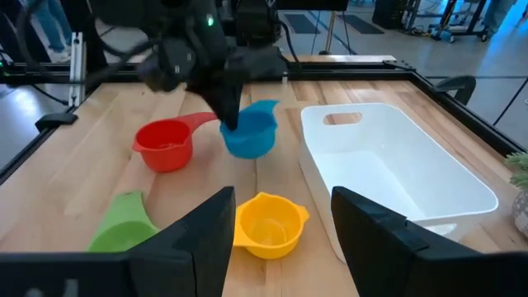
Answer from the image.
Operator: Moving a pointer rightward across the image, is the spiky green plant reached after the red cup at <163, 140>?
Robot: yes
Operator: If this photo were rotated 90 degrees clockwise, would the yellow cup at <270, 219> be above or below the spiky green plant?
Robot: above
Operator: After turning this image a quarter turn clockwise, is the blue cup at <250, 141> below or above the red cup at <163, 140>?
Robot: below
